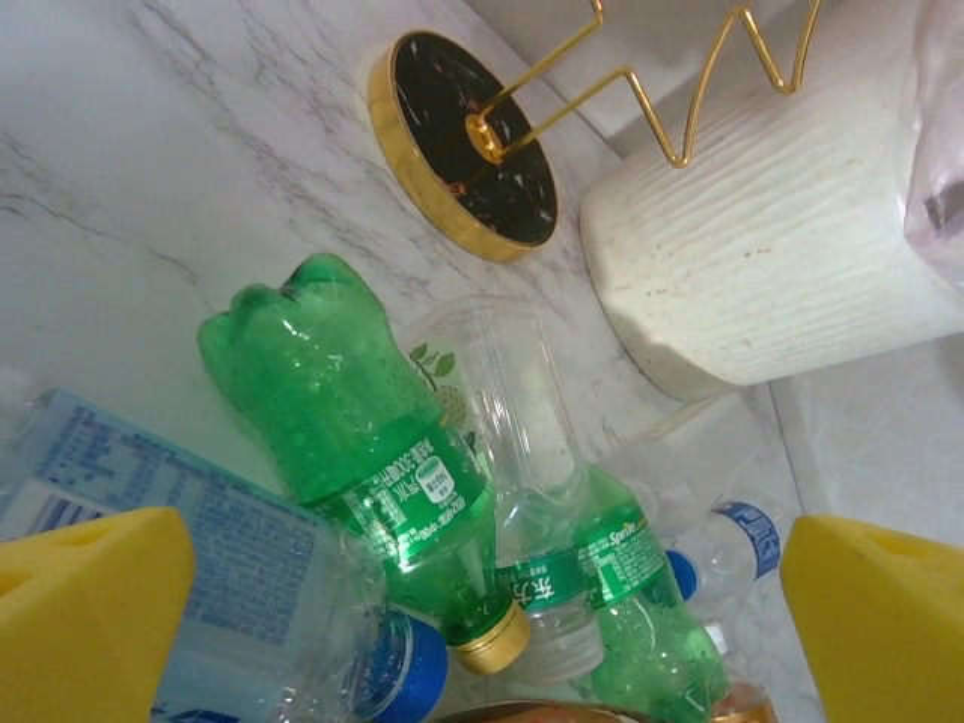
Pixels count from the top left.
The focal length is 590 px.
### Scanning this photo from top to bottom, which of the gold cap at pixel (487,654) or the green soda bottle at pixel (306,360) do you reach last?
the gold cap

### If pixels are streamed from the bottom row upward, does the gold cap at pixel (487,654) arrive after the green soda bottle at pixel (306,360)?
no

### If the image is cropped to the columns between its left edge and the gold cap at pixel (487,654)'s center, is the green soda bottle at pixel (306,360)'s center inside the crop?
yes

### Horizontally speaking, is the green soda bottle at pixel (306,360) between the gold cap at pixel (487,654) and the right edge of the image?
no

